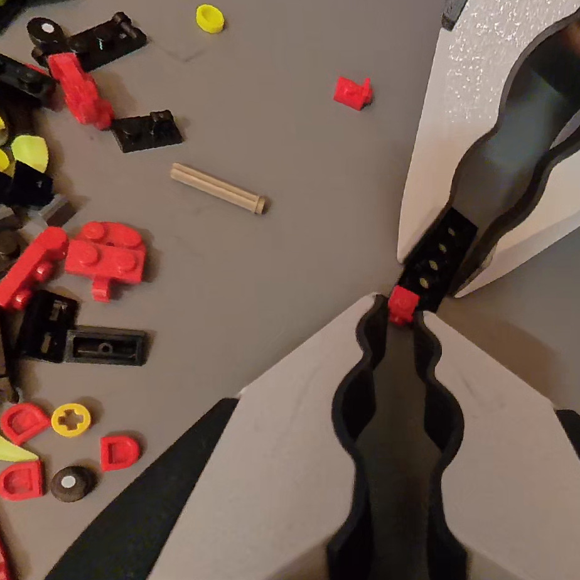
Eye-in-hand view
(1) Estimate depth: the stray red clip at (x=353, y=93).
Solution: The camera is 18.0 centimeters from the stray red clip at (x=353, y=93).
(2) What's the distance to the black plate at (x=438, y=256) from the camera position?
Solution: The black plate at (x=438, y=256) sits about 16.0 centimeters away.
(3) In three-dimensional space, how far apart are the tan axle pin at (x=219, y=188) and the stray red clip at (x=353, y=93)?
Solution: Around 6.1 centimeters.
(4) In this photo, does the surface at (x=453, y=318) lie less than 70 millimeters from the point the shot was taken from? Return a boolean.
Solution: False
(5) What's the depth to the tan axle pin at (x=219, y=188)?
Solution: The depth is 15.5 centimeters.
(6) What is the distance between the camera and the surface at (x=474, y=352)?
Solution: The depth is 10.4 centimeters.
